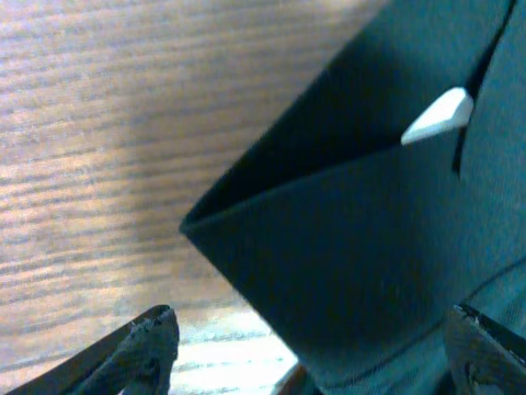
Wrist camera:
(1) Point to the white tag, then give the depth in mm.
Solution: (438, 115), 127 millimetres
